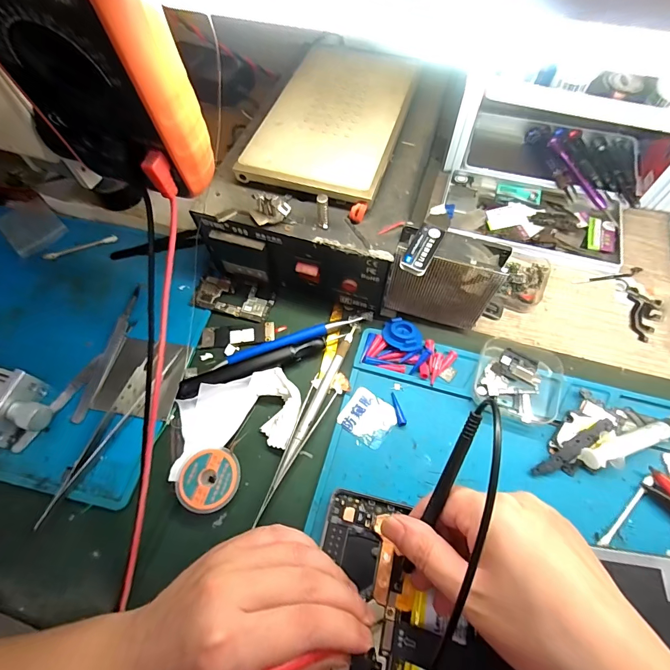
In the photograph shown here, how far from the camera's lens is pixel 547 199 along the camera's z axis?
0.401 m

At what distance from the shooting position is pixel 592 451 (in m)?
0.261

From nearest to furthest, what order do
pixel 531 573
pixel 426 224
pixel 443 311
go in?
pixel 531 573 → pixel 426 224 → pixel 443 311

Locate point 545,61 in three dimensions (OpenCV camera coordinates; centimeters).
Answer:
(19.0, -24.6, 33.5)

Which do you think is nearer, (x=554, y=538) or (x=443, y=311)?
(x=554, y=538)

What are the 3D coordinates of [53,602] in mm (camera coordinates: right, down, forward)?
(-184, 175, 243)

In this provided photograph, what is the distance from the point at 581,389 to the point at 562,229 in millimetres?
174

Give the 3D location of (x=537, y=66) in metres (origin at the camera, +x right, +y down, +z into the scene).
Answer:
(0.185, -0.245, 0.339)

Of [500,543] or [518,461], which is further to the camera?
[518,461]

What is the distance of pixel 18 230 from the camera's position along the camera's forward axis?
381 mm

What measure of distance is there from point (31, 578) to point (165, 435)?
120mm

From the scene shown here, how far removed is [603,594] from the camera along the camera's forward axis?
0.553ft

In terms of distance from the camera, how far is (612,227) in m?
0.373

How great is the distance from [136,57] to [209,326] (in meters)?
0.215

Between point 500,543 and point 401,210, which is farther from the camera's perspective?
point 401,210

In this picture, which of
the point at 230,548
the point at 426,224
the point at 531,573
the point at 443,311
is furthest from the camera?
the point at 443,311

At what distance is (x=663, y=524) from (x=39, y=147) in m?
0.515

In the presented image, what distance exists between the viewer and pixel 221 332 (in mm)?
334

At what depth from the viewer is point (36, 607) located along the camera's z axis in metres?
0.243

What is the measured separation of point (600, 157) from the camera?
412 millimetres

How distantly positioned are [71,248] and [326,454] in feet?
1.077

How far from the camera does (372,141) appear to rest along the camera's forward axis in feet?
0.963

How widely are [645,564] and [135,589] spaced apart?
1.093 feet
